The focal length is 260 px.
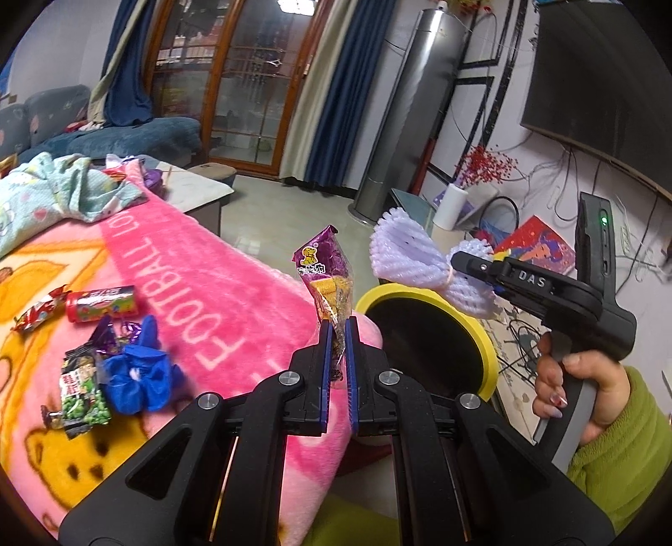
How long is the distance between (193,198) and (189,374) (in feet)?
2.347

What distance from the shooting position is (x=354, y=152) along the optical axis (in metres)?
2.046

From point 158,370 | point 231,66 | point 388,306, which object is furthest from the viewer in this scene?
point 231,66

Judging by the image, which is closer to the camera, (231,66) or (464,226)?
(464,226)

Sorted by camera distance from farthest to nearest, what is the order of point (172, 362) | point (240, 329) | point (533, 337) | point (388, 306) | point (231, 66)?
1. point (231, 66)
2. point (533, 337)
3. point (388, 306)
4. point (240, 329)
5. point (172, 362)

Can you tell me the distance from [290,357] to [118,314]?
0.619 ft

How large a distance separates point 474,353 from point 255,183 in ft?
6.767

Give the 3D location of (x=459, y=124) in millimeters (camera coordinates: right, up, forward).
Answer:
(842, 971, 1416)

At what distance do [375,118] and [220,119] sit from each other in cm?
145.1

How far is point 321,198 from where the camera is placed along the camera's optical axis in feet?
6.893

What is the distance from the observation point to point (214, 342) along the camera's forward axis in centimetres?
22.8

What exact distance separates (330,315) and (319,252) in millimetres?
37

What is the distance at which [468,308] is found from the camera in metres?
0.212

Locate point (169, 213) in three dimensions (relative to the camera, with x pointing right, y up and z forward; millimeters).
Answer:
(-294, 96, 382)

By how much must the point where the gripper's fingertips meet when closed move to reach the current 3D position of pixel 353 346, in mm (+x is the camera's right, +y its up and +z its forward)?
(7, 4, -33)

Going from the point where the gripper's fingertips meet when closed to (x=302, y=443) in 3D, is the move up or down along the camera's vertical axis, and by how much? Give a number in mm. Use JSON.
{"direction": "down", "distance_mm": 107}

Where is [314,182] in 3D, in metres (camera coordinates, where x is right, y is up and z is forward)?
(-0.184, 0.750, 2.196)

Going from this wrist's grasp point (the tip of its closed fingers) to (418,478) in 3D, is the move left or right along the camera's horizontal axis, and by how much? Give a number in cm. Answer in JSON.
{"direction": "right", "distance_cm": 1.8}

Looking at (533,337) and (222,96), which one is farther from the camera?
(222,96)

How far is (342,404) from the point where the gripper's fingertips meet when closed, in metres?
0.121

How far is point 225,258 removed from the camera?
0.331m

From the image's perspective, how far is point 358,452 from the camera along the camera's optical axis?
45.6 cm

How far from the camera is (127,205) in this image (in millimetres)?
356

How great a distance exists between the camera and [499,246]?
86.9 centimetres

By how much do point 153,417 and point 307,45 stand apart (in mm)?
2478

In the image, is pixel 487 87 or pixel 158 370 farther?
pixel 487 87

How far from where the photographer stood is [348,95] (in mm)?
1635
